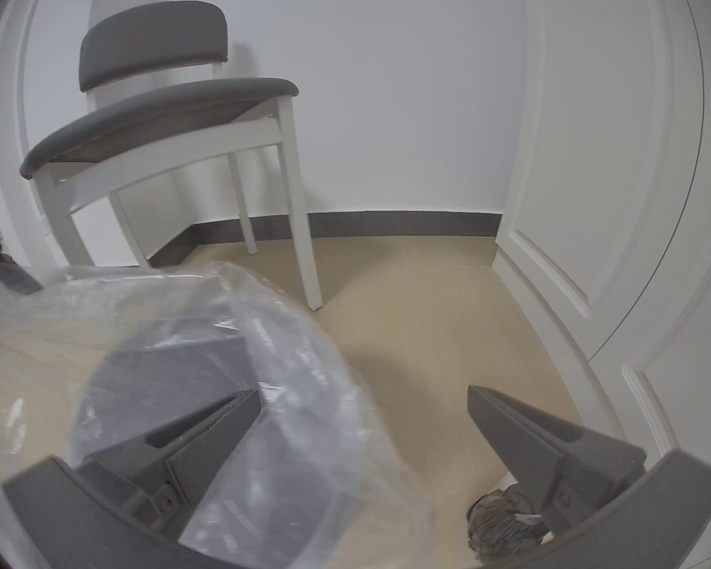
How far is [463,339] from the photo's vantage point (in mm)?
430

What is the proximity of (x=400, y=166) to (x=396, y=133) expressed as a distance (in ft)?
0.331

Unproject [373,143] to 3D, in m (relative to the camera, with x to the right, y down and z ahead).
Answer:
(0.052, -0.419, 0.608)

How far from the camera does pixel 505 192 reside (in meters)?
0.668

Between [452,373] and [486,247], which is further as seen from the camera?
[486,247]

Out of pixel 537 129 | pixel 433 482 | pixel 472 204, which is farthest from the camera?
pixel 472 204

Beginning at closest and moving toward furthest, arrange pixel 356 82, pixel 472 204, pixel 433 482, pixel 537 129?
pixel 433 482
pixel 537 129
pixel 356 82
pixel 472 204

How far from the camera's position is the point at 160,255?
2.001ft

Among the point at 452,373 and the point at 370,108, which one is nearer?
the point at 452,373

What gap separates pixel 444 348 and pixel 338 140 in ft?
2.052

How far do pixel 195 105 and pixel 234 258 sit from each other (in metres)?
0.596

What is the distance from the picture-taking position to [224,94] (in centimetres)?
19.4

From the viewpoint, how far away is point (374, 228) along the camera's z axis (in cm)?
77.8

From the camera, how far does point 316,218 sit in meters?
0.758

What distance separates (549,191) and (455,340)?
1.177ft

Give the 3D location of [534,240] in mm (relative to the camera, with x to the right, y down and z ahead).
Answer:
(386, -93, 405)

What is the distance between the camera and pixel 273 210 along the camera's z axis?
0.741 metres

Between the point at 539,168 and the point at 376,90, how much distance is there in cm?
46.9

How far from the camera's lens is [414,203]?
719mm

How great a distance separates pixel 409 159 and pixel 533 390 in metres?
0.673

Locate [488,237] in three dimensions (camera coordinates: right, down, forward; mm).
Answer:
(504, -174, 770)

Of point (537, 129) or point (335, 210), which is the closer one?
point (537, 129)

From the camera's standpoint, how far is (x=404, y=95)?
0.515 metres
